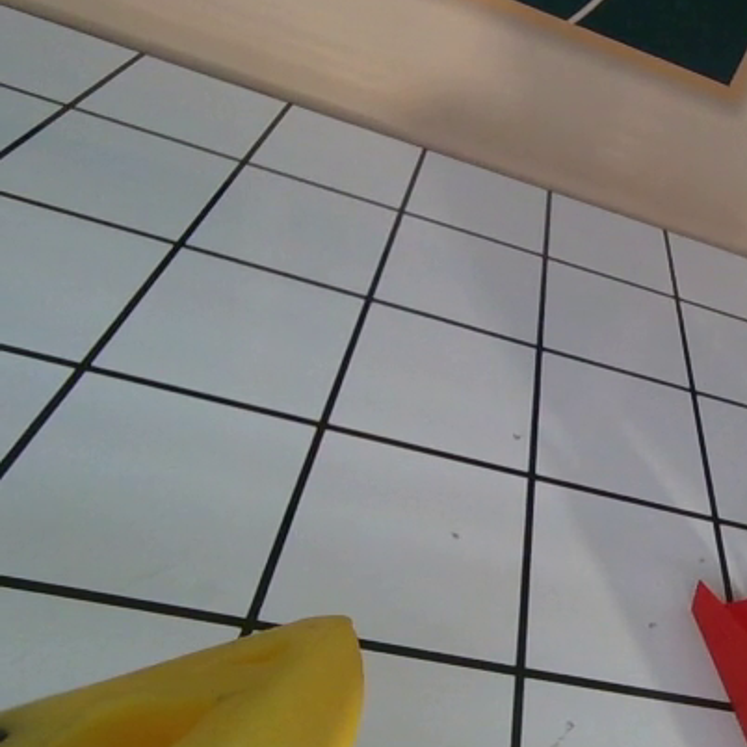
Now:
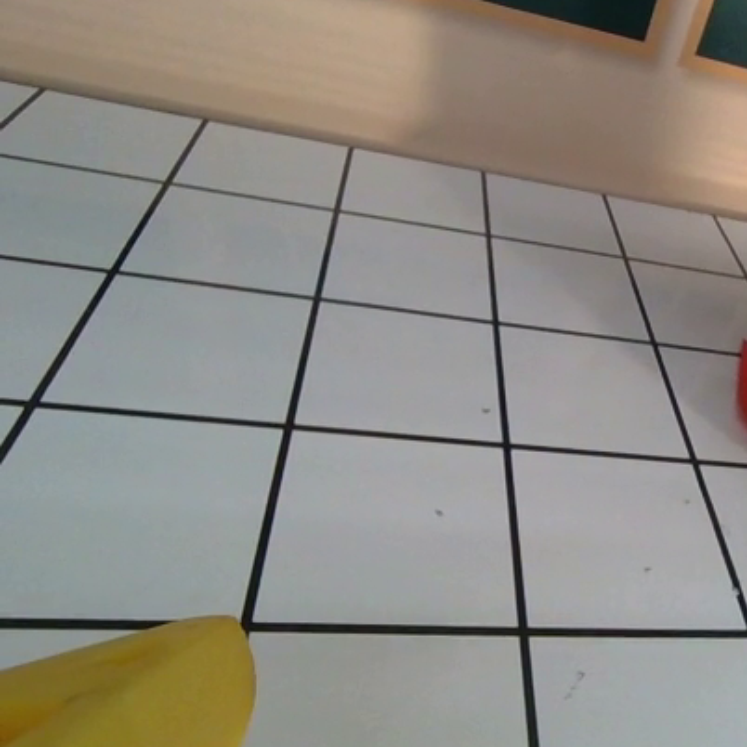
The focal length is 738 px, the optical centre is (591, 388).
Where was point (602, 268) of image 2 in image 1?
[653, 306]
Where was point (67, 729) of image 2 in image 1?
on the gripper
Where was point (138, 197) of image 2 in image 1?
[214, 172]
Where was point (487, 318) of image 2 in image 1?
[532, 342]
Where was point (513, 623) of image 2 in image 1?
[511, 661]
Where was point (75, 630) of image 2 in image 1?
[87, 602]
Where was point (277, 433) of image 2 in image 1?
[310, 431]
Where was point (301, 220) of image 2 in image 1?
[366, 216]
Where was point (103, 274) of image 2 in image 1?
[169, 245]
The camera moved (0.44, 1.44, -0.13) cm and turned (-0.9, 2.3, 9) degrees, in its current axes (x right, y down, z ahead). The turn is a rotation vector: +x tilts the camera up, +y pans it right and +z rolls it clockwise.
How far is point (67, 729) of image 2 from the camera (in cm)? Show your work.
In image 1: it moves with the camera, so can't triangulate
Estimated depth ≈ 6.5 cm
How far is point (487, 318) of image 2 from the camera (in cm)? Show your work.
In image 1: (532, 342)
Lens distortion: small
With the camera's turn undone = (532, 342) rotated by (0.9, -2.3, -9) degrees = (495, 342)
Parallax in y = 342 − 318 = 24 px
Pixels from centre = 342 − 388 = -46 px
Depth = (focal length × move down − pixels from centre × move ahead) / parallax = (738 × 1.44 − (-46) × (-0.13)) / 24 = (1062.72 − 5.98) / 24 = 1056.74 / 24 = 44.0 cm
